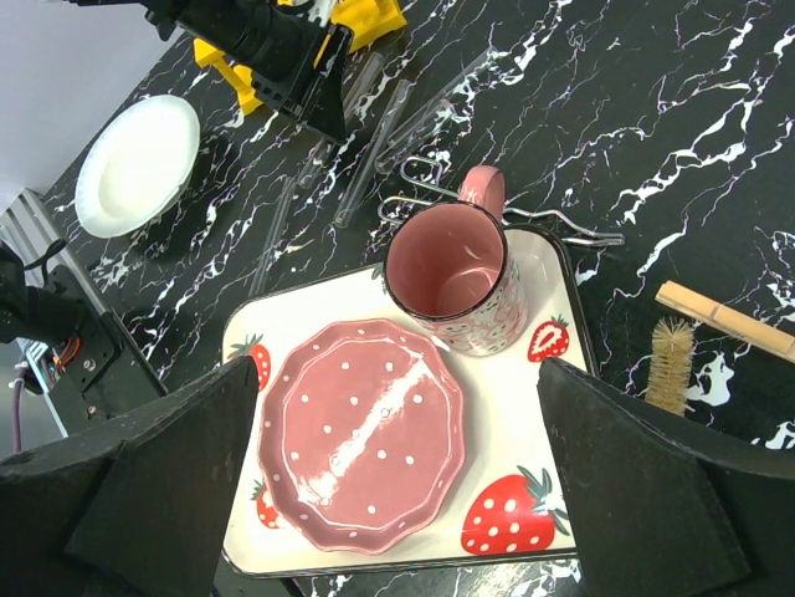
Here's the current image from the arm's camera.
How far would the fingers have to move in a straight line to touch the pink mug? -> ~29 centimetres
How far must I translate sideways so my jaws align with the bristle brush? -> right 20 centimetres
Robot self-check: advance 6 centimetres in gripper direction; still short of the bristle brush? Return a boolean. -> true
